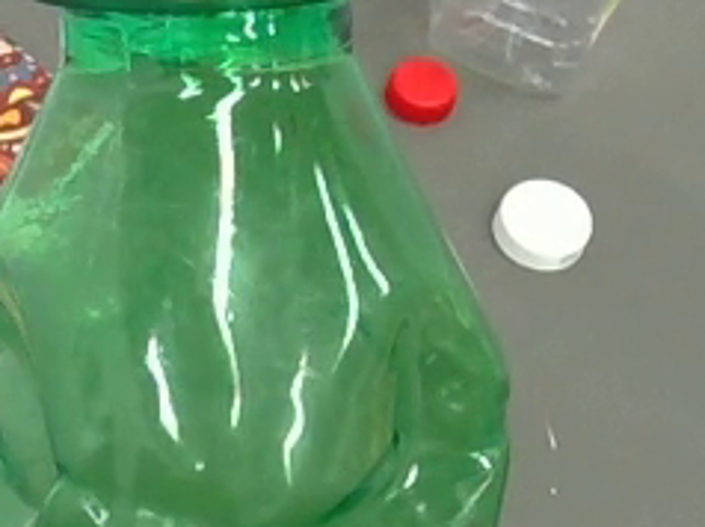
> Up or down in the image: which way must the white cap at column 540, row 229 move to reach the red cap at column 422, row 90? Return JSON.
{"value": "up"}
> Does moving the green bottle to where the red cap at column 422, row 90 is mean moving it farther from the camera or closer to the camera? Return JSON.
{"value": "farther"}
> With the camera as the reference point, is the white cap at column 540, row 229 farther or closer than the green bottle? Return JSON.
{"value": "farther"}
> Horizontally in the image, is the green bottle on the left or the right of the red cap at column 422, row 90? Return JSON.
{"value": "left"}
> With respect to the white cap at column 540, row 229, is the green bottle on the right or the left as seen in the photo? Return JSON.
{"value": "left"}
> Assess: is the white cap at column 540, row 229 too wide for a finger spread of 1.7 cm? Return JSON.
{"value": true}
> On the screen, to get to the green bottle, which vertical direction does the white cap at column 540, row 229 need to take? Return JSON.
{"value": "down"}
